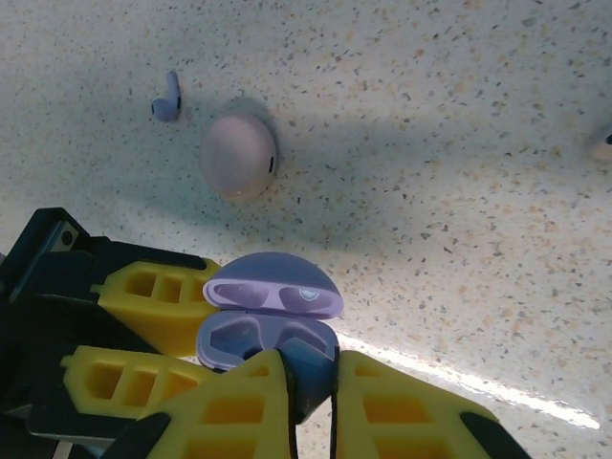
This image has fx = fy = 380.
is the surface at [30, 106] behind the surface at [472, 347] depth-wise
a: No b: Yes
b
Straight-line distance, the surface at [329, 48] to the surface at [373, 130]?
a: 4.9 centimetres b: 3.0 centimetres
a
What's the distance from my viewpoint to the surface at [373, 130]?
a: 12.6 centimetres b: 18.3 centimetres c: 26.7 centimetres d: 8.7 centimetres
b
I'd like the distance from the camera to the surface at [507, 163].
a: 15.6 centimetres b: 24.3 centimetres
a
